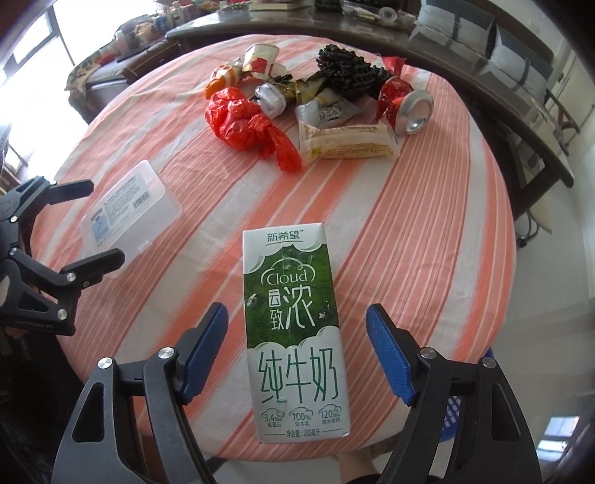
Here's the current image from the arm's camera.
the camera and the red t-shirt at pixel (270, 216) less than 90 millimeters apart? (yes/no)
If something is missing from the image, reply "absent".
absent
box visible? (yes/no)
Yes
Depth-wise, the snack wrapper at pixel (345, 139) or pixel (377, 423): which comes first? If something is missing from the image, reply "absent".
pixel (377, 423)
